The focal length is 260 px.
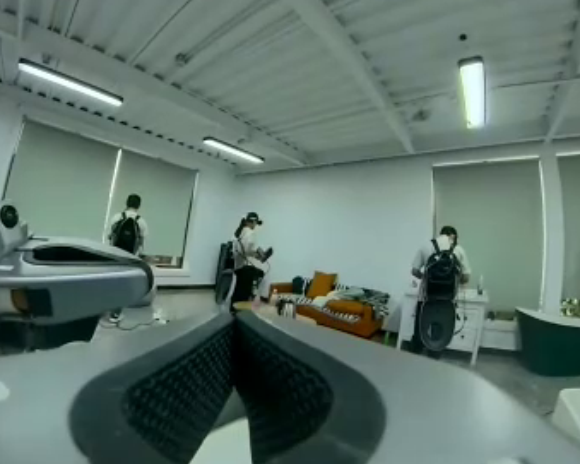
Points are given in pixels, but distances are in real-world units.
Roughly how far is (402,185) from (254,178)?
10.174 ft

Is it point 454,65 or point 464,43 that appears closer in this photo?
point 464,43

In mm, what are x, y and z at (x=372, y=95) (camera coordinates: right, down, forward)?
(838, -1287, 2296)

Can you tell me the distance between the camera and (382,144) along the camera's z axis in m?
3.952

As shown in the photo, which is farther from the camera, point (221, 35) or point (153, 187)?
point (153, 187)

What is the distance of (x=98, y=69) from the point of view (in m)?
1.820

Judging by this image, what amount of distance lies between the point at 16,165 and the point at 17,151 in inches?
8.90

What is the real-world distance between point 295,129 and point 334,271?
7.929 ft

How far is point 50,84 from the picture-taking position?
225.0 centimetres

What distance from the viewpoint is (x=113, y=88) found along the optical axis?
99.25 inches

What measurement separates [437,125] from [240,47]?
2733 millimetres

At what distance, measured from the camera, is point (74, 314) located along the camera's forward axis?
12.0 cm

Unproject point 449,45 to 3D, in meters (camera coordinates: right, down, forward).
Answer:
(1.405, -1.464, 1.718)

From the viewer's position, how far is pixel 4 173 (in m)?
2.412

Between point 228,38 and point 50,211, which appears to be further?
point 50,211

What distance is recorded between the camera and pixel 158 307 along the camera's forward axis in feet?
12.308

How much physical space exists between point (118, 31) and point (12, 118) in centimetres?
280.7

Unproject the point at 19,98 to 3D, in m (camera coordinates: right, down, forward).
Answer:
(-4.002, -1.878, 2.257)

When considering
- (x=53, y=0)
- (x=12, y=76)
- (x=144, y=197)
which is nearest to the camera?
(x=53, y=0)

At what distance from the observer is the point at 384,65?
210.1cm

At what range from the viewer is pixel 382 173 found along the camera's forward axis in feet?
13.683

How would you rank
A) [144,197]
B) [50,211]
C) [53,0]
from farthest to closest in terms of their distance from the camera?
[144,197] > [50,211] > [53,0]

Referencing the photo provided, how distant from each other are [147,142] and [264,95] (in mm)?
2808
